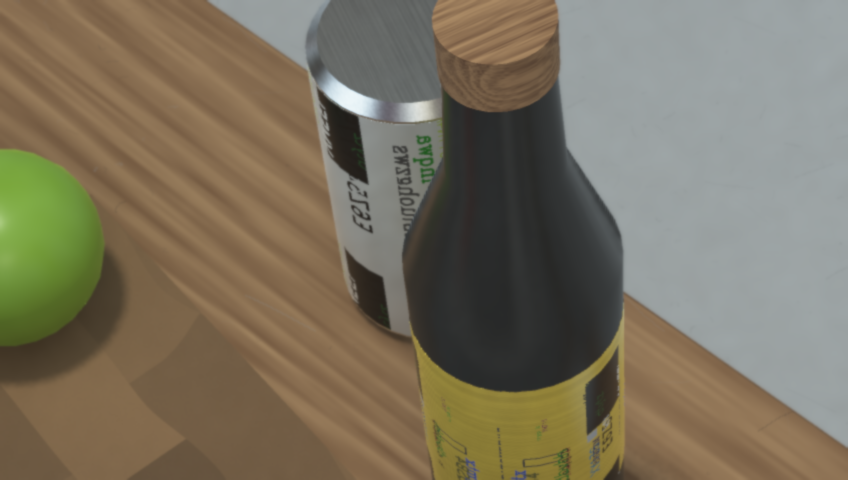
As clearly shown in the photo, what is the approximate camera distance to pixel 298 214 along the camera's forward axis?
0.778 meters

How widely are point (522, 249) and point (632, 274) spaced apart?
1082 millimetres

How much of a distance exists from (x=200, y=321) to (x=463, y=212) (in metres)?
0.220

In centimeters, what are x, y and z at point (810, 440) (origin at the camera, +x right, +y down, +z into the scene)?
(12.6, 6.5, 70.5)

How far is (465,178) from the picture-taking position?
0.543 m

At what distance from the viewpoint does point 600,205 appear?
576 millimetres

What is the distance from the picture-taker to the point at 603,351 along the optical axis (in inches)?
23.35

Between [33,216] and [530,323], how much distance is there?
214 millimetres

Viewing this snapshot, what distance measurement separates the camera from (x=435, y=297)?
1.879ft

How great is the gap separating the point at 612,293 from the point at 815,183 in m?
1.118

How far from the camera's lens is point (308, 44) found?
2.184ft

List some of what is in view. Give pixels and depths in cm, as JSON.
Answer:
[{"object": "bottle", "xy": [513, 265], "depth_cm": 55.6}]

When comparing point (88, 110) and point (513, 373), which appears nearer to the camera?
point (513, 373)

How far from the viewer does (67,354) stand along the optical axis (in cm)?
74.7

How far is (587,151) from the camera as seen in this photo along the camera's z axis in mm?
1703

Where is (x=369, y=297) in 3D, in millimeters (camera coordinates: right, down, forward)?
(-18, 19, 731)

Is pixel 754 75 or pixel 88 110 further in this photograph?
pixel 754 75
